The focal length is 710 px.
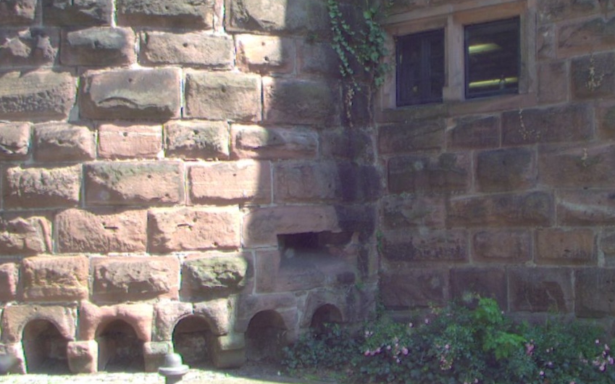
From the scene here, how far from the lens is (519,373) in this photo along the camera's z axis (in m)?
5.90

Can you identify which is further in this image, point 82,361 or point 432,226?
point 432,226

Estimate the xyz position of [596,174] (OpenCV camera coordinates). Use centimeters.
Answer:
(279, -16, 670)

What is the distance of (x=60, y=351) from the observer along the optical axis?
7.37 meters

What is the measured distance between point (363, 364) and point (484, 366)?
4.24ft

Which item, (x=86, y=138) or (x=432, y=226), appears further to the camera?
(x=432, y=226)

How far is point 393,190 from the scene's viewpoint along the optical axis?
798 cm

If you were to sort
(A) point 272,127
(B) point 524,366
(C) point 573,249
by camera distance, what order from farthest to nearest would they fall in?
(A) point 272,127
(C) point 573,249
(B) point 524,366

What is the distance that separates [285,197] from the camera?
24.1ft

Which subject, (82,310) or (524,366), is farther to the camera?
(82,310)

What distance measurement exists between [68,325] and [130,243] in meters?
0.95

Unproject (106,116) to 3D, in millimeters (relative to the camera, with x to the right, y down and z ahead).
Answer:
(-1881, -671, 6960)

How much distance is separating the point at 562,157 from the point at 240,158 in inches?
126

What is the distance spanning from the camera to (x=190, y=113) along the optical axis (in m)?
7.08

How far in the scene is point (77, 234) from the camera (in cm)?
691

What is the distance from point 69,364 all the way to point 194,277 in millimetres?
1554

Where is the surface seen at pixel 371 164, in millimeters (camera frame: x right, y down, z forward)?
(729, -299, 8025)

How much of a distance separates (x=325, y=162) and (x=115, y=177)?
2.14m

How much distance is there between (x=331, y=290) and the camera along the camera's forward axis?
760cm

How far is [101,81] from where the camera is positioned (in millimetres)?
6980

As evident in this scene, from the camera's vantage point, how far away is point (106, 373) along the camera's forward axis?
22.8 feet

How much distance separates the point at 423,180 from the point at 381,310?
1.50 meters

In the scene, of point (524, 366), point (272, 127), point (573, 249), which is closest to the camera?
point (524, 366)
